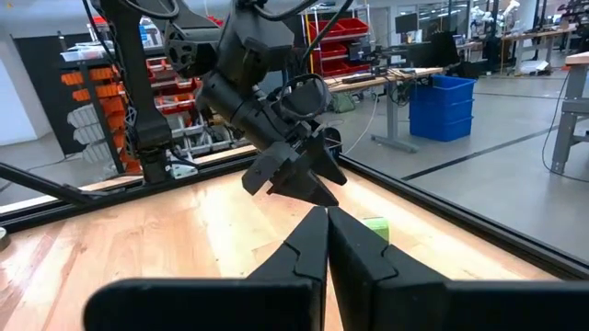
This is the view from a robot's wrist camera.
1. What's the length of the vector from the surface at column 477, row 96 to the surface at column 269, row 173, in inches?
211.6 in
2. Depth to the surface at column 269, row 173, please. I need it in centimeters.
28.8 cm
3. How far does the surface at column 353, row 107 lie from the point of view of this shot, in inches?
186.1 in
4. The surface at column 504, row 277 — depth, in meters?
0.308 m
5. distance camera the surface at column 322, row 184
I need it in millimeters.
332 mm
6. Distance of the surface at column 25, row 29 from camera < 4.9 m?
yep
